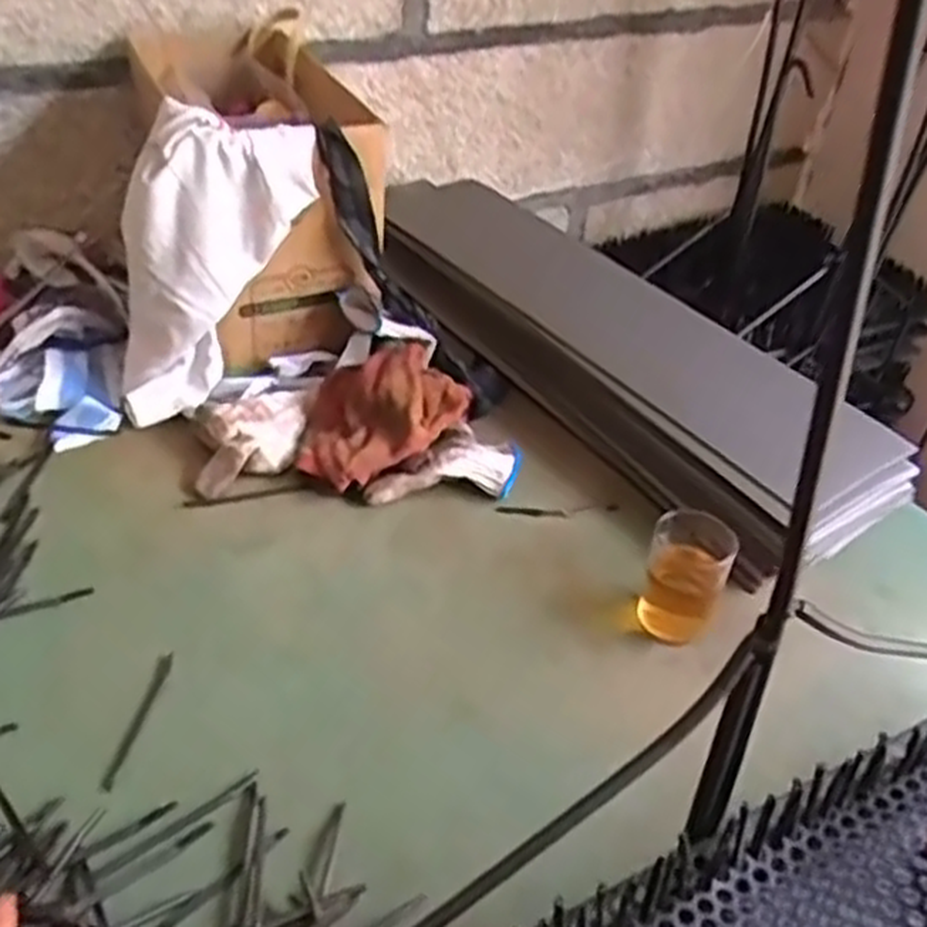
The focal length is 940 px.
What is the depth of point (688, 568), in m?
0.663
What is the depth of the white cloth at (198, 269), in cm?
81.3
